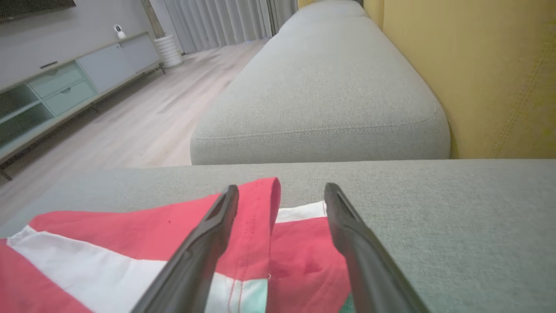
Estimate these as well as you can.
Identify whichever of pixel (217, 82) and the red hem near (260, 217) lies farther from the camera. Pixel (217, 82), by depth.
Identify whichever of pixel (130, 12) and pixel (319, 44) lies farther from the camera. Pixel (130, 12), by depth.
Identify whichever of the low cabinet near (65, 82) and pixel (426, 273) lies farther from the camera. The low cabinet near (65, 82), by depth.
